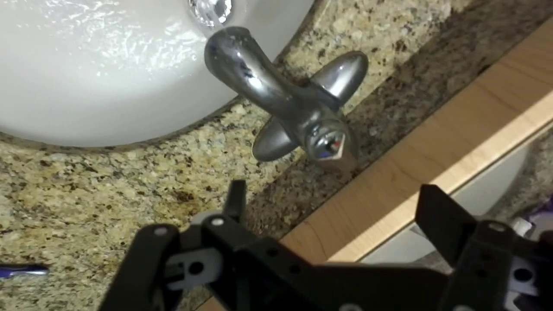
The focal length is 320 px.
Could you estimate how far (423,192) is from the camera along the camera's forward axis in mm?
157

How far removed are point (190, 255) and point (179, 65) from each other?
0.296m

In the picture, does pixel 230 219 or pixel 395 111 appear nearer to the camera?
pixel 230 219

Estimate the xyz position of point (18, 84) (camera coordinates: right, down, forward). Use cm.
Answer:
(-23.9, -6.8, 29.5)

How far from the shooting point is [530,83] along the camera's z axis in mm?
235

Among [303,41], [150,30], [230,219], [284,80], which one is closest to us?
[230,219]

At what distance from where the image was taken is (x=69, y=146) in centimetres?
32.0

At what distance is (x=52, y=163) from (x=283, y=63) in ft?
0.803

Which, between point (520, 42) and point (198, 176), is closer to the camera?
point (520, 42)

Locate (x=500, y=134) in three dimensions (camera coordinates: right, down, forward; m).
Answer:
(0.165, -0.017, 0.234)

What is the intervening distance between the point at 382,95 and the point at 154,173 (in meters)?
0.260

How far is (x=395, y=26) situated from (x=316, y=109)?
12.1 cm

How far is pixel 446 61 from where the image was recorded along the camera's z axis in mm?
299

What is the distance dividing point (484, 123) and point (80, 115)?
0.367 m

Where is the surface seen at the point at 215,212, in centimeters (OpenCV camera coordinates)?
(-7.8, 7.0, 40.4)

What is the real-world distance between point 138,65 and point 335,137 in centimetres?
23.4

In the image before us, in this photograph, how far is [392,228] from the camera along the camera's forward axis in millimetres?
268

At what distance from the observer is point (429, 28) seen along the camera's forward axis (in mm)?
319

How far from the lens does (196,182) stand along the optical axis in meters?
0.367

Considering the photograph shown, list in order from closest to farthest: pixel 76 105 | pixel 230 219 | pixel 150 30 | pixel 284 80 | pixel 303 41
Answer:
pixel 230 219 → pixel 284 80 → pixel 303 41 → pixel 76 105 → pixel 150 30

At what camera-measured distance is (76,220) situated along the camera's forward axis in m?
0.357

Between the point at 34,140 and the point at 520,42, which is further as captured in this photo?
the point at 34,140

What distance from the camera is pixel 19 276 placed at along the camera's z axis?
1.268 ft
